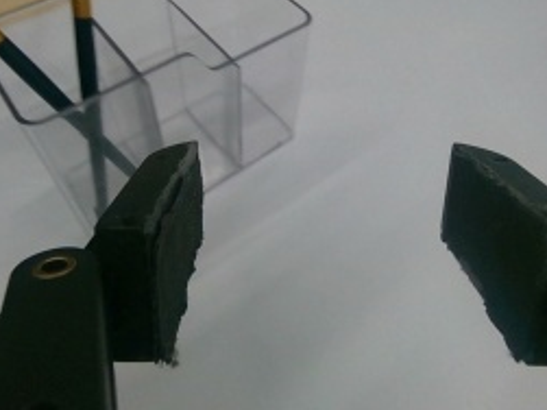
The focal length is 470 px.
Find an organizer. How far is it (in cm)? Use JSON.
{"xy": [201, 31], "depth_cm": 21.2}
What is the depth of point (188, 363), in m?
0.21
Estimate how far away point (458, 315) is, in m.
0.23
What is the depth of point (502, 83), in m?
0.32
